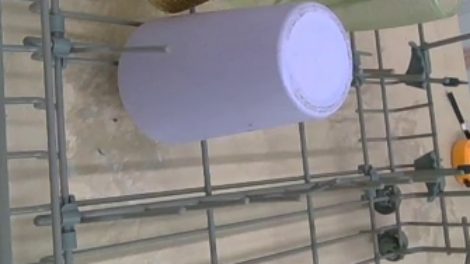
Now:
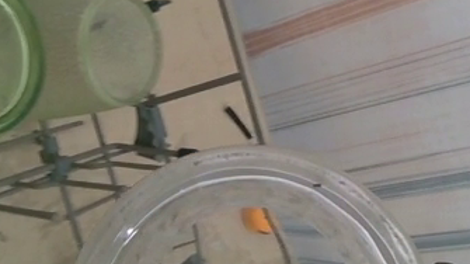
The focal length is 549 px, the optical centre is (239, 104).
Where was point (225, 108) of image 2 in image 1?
[448, 94]
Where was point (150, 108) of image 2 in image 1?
[423, 51]
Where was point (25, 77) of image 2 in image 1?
out of view
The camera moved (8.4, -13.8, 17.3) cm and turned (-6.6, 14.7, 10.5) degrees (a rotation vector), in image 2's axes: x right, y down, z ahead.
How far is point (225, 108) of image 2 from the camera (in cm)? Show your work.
In image 1: (448, 94)
Lens distortion: small
Without the rotation = (448, 94) rotated by (6.6, -14.7, -10.5) degrees = (290, 9)
Parallax in y = 9 - 108 = -99 px
Pixels from centre = 9 - 104 = -95 px
Depth = (focal length * move down - pixels from centre * move ahead) / parallax = (549 * (-13.8) - (-95) * 17.3) / (-99) = (-7576.2 - (-1643.5)) / (-99) = -5932.7 / (-99) = 59.9 cm
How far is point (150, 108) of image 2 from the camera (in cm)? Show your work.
In image 1: (423, 51)
Lens distortion: small
Without the rotation = (423, 51) rotated by (6.6, -14.7, -10.5) degrees = (261, -29)
Parallax in y = -29 - 108 = -137 px
Pixels from centre = -29 - 104 = -133 px
Depth = (focal length * move down - pixels from centre * move ahead) / parallax = (549 * (-13.8) - (-133) * 17.3) / (-137) = (-7576.2 - (-2300.9)) / (-137) = -5275.3 / (-137) = 38.5 cm
